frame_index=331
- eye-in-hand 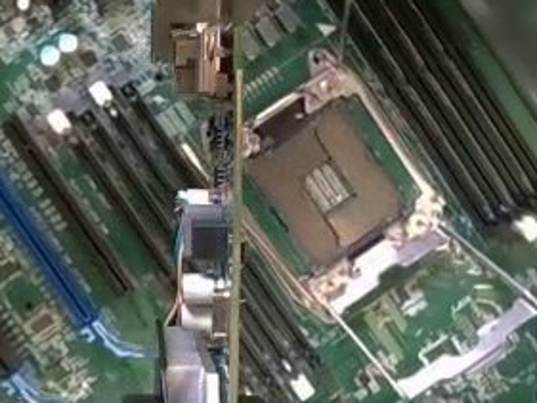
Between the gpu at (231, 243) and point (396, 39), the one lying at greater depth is point (396, 39).
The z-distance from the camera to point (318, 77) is 324 millimetres.
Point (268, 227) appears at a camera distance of 328 millimetres.
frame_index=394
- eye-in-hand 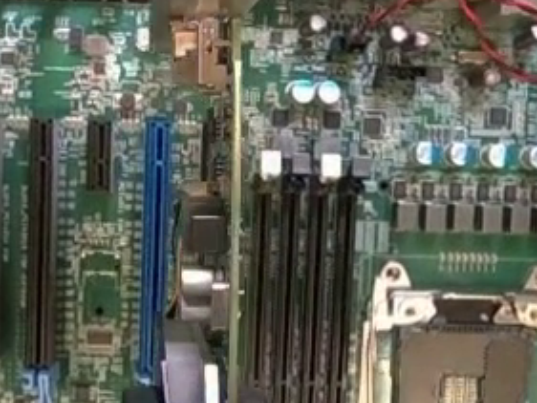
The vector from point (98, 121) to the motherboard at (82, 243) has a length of 45 millimetres.
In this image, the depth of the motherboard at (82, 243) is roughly 268 millimetres.
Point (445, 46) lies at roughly 287 millimetres from the camera.
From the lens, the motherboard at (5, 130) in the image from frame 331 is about 300 millimetres away.
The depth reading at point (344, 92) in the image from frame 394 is 282 millimetres.
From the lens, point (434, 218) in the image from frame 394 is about 283 millimetres away.
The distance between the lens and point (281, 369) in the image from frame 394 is 280 millimetres.
